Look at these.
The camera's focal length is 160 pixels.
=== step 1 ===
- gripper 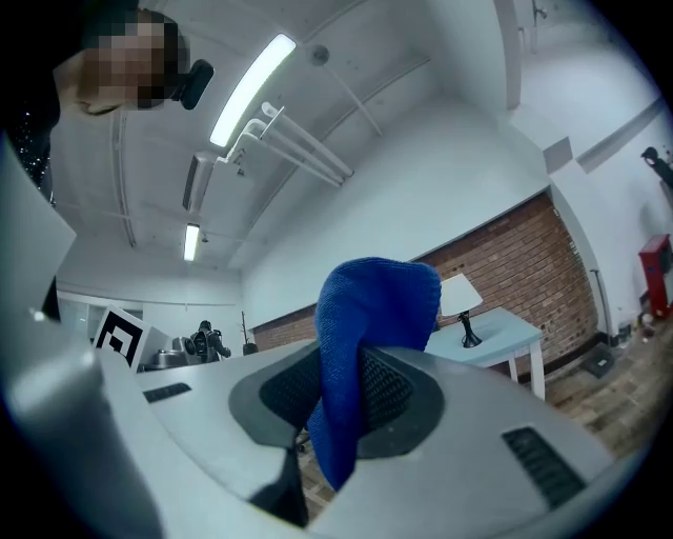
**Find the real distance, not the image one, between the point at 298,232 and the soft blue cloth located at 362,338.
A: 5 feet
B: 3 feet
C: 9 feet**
C: 9 feet

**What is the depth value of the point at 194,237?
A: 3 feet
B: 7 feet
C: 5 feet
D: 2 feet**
B: 7 feet

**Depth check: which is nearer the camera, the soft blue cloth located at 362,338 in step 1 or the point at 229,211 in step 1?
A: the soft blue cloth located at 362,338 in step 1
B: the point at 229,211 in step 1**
A: the soft blue cloth located at 362,338 in step 1

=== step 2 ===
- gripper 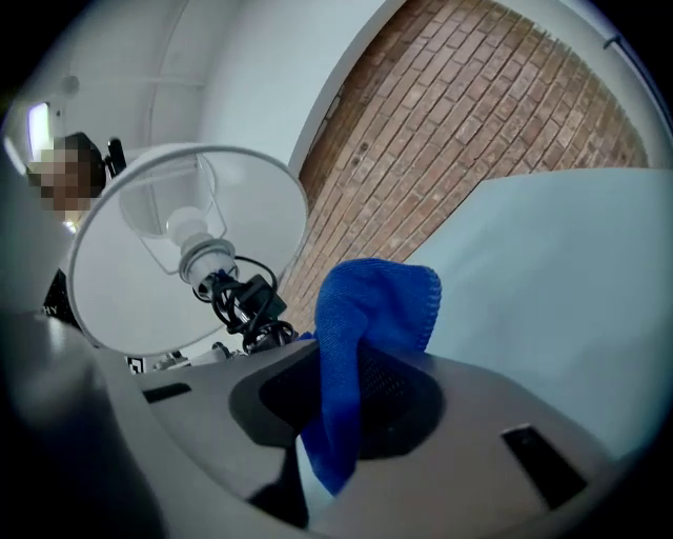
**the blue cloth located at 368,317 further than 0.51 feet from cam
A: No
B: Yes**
A: No

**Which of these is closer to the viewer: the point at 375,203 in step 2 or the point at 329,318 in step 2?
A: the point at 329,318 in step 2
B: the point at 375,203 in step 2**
A: the point at 329,318 in step 2

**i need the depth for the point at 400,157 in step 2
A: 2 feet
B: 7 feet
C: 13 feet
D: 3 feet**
A: 2 feet

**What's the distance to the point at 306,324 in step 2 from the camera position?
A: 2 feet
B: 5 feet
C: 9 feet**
B: 5 feet

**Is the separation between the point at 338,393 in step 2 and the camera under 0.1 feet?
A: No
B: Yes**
A: No

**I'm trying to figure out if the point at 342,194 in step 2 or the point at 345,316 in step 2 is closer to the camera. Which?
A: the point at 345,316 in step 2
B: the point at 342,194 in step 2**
A: the point at 345,316 in step 2

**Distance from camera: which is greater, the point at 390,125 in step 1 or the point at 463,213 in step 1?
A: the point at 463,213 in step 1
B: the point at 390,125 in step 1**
B: the point at 390,125 in step 1

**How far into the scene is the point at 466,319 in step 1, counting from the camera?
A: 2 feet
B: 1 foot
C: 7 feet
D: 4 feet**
A: 2 feet

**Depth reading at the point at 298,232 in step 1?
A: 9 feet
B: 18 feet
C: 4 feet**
A: 9 feet

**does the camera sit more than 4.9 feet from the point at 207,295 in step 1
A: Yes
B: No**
A: Yes

